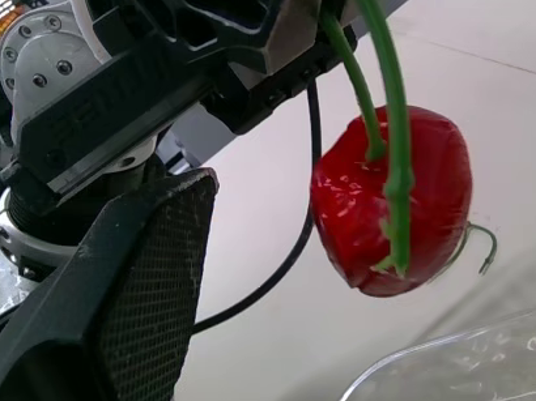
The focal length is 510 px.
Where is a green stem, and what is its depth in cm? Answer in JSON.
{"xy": [377, 148], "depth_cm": 8.5}
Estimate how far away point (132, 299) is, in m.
0.064
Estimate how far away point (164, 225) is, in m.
0.074
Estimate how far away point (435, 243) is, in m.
0.086
